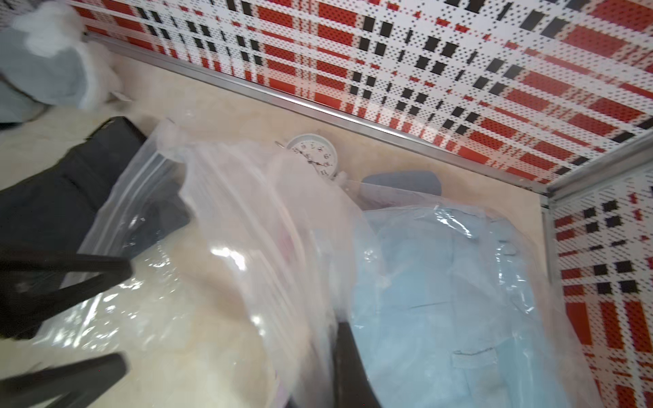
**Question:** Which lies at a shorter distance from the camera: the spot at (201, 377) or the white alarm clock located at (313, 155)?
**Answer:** Closer: the spot at (201, 377)

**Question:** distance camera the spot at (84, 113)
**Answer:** About 0.462 m.

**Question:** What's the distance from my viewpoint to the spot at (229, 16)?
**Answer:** Estimated at 0.435 m.

